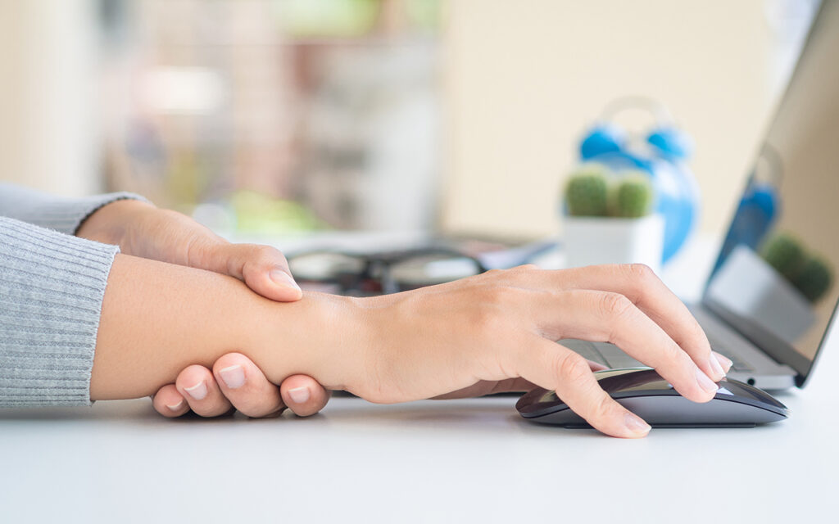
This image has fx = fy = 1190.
[INFO] the black computer mouse seen at column 662, row 404 range from camera: 45.5 cm
[INFO] point-to-point distance the black computer mouse seen at column 662, row 404–the eyeglasses seen at column 380, row 269: 32.0 cm
[INFO] sensor-to-eyeglasses seen at column 380, row 269 distance: 74.9 cm
[INFO] point-to-point distance the surface at column 140, row 268–the surface at column 212, row 390: 5.6 cm
